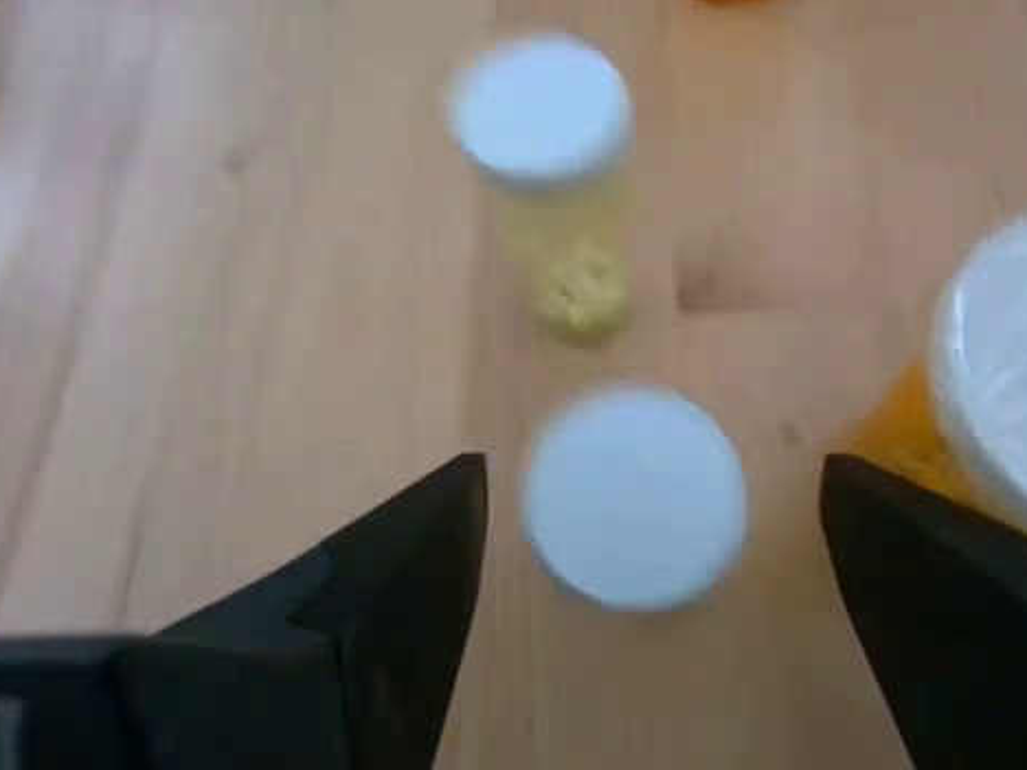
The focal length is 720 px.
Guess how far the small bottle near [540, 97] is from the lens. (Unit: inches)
4.0
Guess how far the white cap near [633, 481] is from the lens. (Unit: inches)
3.0
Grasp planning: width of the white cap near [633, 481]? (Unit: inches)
0.9
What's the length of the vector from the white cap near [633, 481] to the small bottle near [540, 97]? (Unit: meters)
0.059
